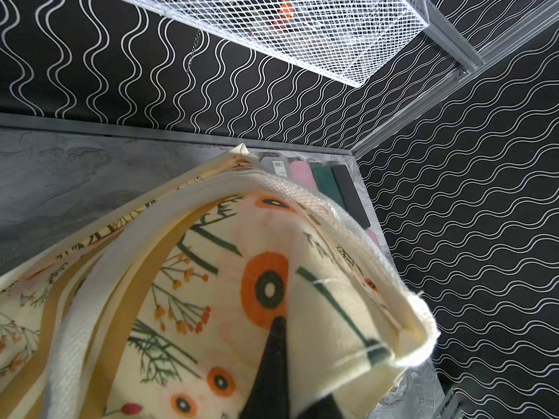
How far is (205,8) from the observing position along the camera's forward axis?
0.200m

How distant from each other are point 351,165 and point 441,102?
309 mm

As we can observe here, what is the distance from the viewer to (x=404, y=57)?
51.5 cm

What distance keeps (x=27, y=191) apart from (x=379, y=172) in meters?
0.857

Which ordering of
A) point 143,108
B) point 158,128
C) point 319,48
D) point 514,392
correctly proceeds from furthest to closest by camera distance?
point 514,392 > point 158,128 > point 143,108 > point 319,48

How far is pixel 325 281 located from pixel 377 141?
33.25 inches

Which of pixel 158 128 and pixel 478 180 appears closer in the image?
pixel 158 128

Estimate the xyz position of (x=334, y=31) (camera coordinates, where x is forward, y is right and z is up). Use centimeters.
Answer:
(24.4, 5.9, 17.7)

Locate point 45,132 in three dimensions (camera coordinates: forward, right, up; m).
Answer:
(0.385, -0.355, 0.110)

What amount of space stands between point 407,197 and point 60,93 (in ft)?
2.781

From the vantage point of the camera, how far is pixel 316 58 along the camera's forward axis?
0.272 m

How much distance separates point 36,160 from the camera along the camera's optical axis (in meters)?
0.367

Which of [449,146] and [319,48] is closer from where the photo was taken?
[319,48]

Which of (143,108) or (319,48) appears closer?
(319,48)

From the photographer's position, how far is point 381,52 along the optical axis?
0.941ft

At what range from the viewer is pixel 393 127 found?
0.765 meters

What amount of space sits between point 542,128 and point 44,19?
0.891 m

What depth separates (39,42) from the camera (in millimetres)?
317

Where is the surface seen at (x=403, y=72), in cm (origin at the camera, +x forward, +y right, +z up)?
(56.1, 30.8, 31.7)

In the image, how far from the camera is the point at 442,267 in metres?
0.680

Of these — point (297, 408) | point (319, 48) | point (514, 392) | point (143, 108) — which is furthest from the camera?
point (514, 392)

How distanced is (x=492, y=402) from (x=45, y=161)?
106.9cm

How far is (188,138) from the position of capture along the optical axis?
52.3cm
